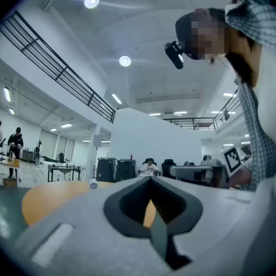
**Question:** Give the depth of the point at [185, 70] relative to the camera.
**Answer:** 2.9 metres.

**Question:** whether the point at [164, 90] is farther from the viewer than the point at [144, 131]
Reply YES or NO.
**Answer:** YES.

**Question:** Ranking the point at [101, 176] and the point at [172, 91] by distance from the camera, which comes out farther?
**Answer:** The point at [172, 91].

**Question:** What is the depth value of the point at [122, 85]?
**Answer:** 4.0 metres.

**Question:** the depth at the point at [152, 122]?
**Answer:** 3.1 metres.

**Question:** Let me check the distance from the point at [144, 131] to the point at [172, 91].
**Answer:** 3.5 metres.

